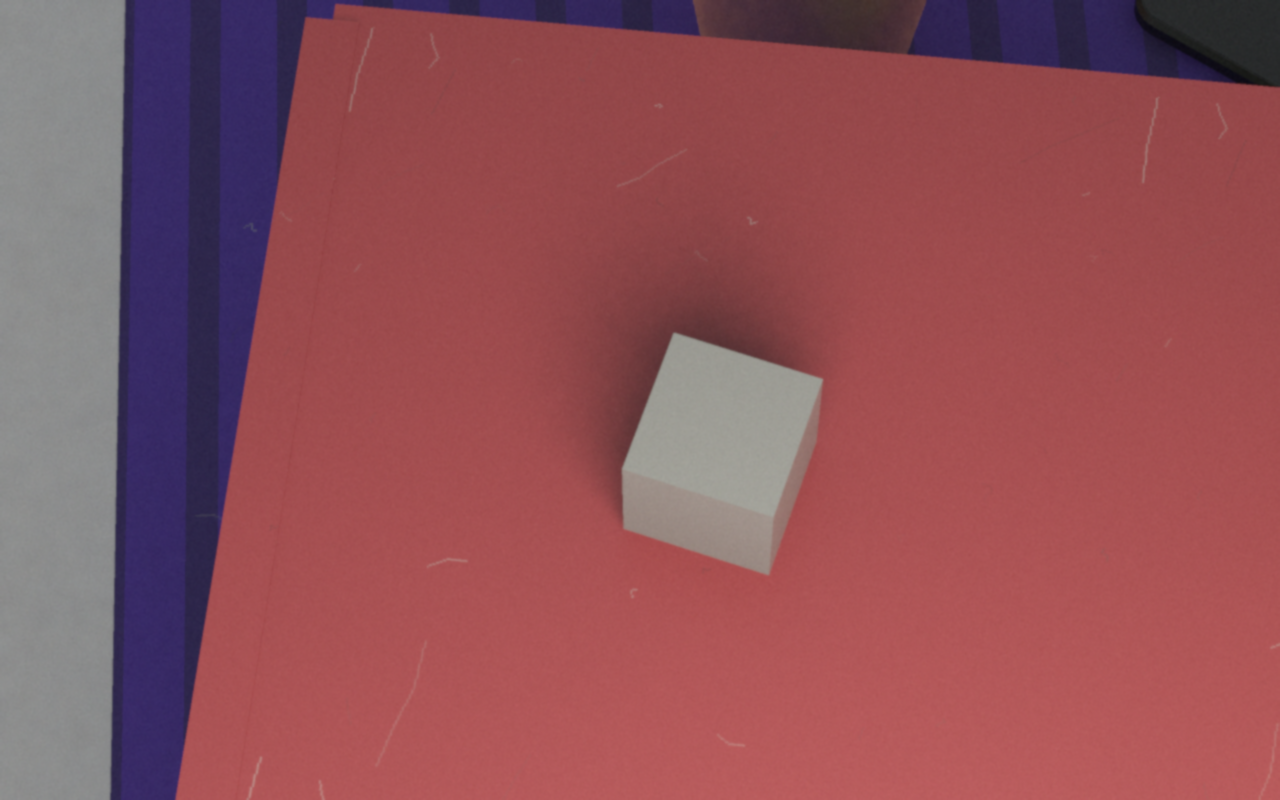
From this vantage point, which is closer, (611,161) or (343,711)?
(343,711)

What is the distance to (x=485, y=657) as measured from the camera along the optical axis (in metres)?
0.558

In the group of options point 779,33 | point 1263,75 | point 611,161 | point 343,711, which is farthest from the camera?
point 1263,75

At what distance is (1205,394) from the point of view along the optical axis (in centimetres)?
57.6

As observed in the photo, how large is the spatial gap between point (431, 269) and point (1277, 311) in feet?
0.469

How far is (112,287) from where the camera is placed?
6.389 feet

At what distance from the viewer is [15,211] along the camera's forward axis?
1967 mm

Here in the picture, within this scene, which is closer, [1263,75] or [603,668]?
[603,668]

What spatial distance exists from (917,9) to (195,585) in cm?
25.8

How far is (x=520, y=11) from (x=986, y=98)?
456mm

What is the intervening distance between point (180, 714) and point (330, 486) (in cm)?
39.4

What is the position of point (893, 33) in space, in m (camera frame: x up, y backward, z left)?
(0.103, -0.969, -0.071)

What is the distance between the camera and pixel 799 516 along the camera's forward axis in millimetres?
568

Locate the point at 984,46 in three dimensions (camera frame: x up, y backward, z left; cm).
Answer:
(10.6, -103.5, -10.3)

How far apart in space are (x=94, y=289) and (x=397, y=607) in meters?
1.415

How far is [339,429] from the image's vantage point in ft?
1.884

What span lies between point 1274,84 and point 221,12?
1.032 ft

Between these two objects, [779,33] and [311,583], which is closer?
[311,583]

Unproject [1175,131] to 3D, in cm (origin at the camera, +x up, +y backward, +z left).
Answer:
(4.6, -59.6, -9.2)

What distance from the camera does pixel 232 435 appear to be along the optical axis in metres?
0.984

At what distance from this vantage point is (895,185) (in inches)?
23.32

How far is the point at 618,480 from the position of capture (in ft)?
1.871

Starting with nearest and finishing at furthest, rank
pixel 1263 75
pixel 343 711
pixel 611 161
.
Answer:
pixel 343 711 → pixel 611 161 → pixel 1263 75
